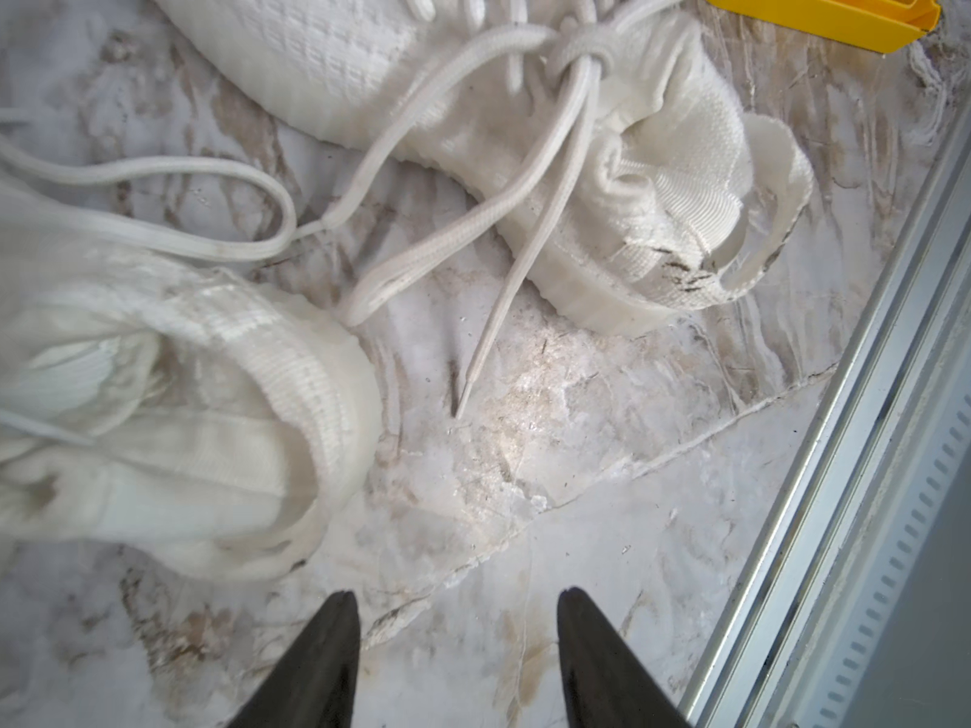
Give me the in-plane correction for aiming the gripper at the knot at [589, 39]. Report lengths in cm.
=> right by 3.1 and up by 11.2
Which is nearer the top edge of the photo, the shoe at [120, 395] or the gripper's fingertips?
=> the shoe at [120, 395]
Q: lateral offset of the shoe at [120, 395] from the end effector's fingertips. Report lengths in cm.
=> left by 7.0
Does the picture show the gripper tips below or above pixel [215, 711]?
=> above
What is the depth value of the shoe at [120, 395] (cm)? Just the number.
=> 8.4
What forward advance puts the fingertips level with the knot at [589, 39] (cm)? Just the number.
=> 5.8
